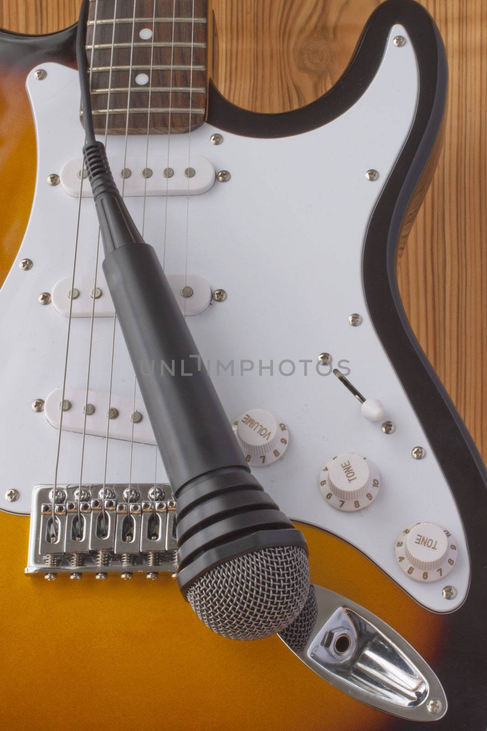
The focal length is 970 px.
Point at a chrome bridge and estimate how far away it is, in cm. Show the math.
Position in the image: (103, 531)
Edge pixels: (30, 533), (175, 528)
Size in the image = √((175 − 30)² + (533 − 528)²) = 145 px
Physical size ≈ 6.2 cm
Distance = focal length × physical size / size in the image = 970 × 6.2 / 145 = 41.5 cm
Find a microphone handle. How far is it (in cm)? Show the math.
Position in the image: (169, 370)
Edge pixels: (123, 247), (208, 471)
Size in the image = √((208 − 123)² + (471 − 247)²) = 240 px
Physical size ≈ 9.8 cm
Distance = focal length × physical size / size in the image = 970 × 9.8 / 240 = 39.6 cm
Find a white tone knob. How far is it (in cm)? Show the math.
Position in the image: (426, 552)
Edge pixels: (398, 538), (453, 565)
Size in the image = √((453 − 398)² + (565 − 538)²) = 61 px
Physical size ≈ 2.6 cm
Distance = focal length × physical size / size in the image = 970 × 2.6 / 61 = 41.3 cm
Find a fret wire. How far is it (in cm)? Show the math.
Position in the image: (147, 109)
Edge pixels: (80, 111), (204, 109)
Size in the image = √((204 − 80)² + (111 − 109)²) = 124 px
Physical size ≈ 6.6 cm
Distance = focal length × physical size / size in the image = 970 × 6.6 / 124 = 51.6 cm
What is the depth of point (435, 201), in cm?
65.5
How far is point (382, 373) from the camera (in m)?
0.450
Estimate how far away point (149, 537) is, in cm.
41.4
